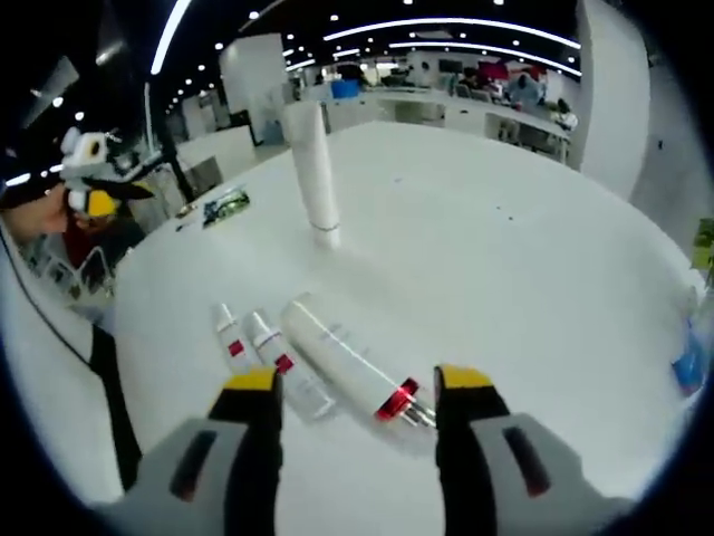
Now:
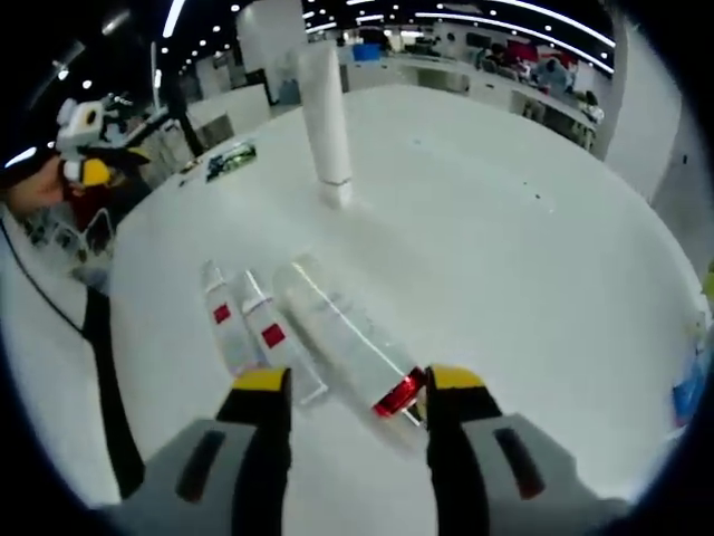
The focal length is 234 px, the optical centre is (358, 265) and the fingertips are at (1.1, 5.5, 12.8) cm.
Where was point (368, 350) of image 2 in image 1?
[367, 369]
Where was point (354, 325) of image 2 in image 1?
[352, 350]
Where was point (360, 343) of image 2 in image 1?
[360, 364]
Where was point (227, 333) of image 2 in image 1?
[241, 364]
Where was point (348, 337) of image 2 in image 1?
[349, 360]
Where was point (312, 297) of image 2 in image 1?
[315, 329]
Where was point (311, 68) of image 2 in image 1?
[299, 128]
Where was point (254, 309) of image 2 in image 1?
[265, 343]
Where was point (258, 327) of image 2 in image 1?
[270, 358]
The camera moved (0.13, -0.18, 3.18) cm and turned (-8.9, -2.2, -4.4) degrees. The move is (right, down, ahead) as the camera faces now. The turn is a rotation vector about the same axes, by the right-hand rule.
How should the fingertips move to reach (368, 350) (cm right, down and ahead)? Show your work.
In image 1: (367, 369)
Lens distortion: too large to triangulate
Depth ~ 13.3 cm
Right of the camera ~ 0.6 cm
Down from the camera ~ 5.1 cm
From the fingertips = (right, down, depth) - fingertips = (0.6, 5.1, 13.3) - (1.1, 5.5, 12.8) = (-0.5, -0.4, 0.5) cm
Would the fingertips close on that exact spot? maybe
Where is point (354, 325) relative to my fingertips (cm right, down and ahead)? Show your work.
In image 1: (352, 350)
Lens distortion: too large to triangulate
Depth ~ 14.4 cm
Right of the camera = (x - centre x) * depth / focal length = (354 - 358) * 14.4 / 234 = -0.2 cm
Down from the camera = (y - centre y) * depth / focal length = (325 - 265) * 14.4 / 234 = 3.7 cm
From the fingertips = (right, down, depth) - fingertips = (-0.2, 3.7, 14.4) - (1.1, 5.5, 12.8) = (-1.3, -1.8, 1.6) cm
Would the fingertips close on that exact spot? no
